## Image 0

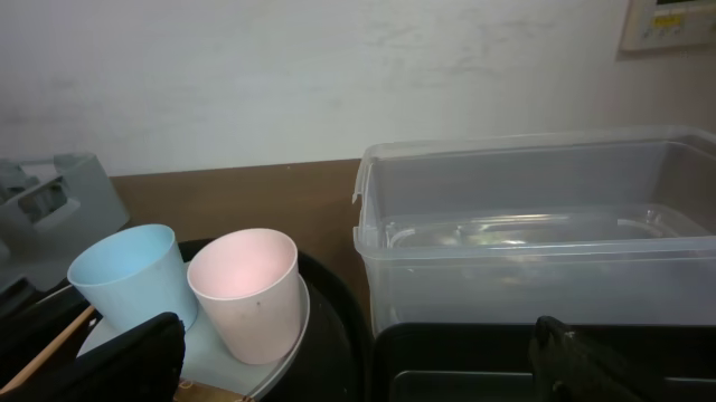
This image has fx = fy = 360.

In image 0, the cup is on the left.
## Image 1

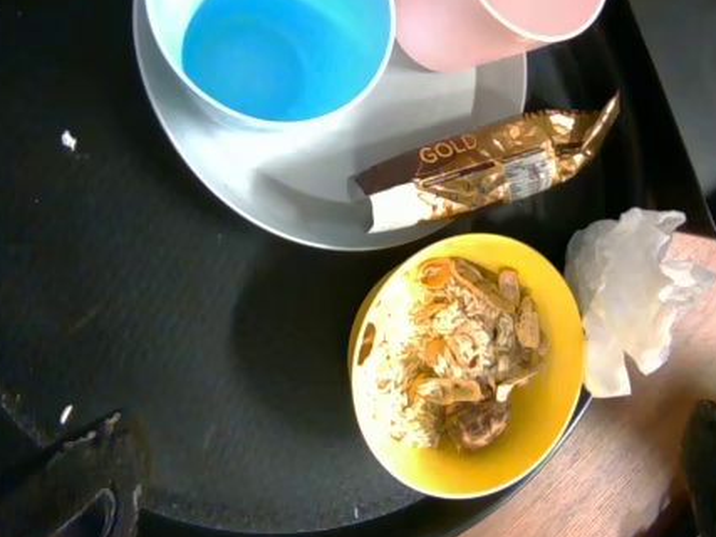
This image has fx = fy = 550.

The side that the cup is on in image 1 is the right.
